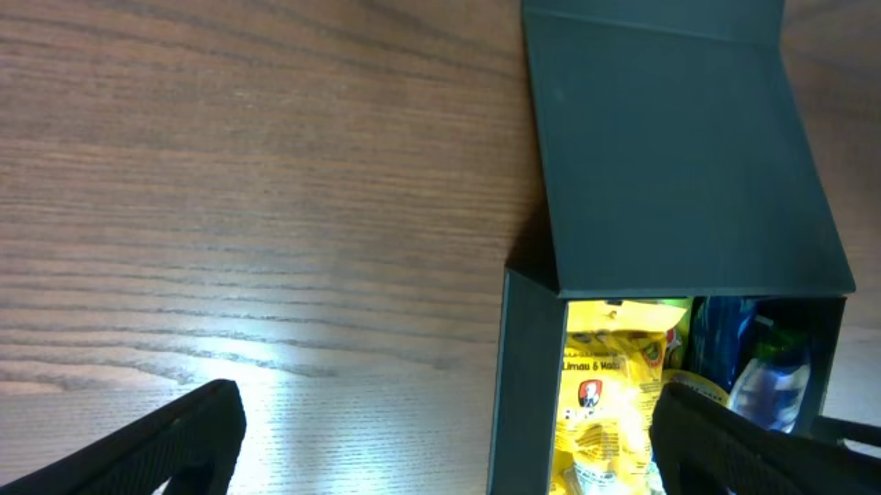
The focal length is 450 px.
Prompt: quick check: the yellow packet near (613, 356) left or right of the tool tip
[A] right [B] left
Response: [A] right

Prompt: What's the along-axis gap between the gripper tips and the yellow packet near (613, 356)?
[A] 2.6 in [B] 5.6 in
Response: [B] 5.6 in

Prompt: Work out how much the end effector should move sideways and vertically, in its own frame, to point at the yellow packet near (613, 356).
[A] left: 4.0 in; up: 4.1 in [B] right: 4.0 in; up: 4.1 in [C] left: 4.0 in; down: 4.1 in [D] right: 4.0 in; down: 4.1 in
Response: [D] right: 4.0 in; down: 4.1 in

